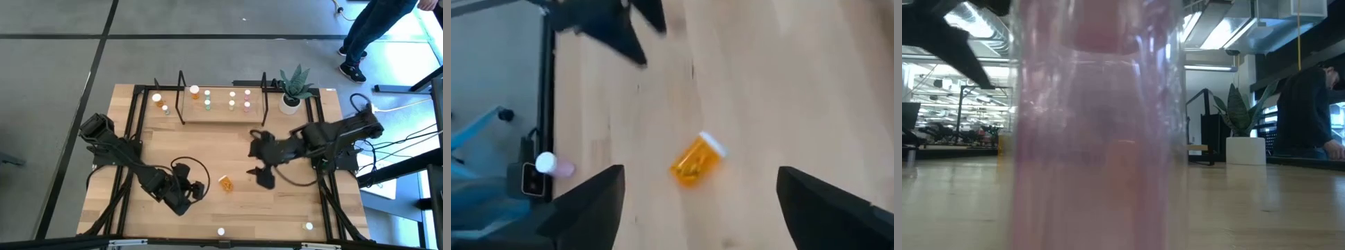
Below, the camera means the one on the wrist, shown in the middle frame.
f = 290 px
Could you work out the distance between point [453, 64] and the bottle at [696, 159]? Approx. 188.6cm.
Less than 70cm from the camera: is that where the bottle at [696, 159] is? Yes.
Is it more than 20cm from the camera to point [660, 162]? Yes.
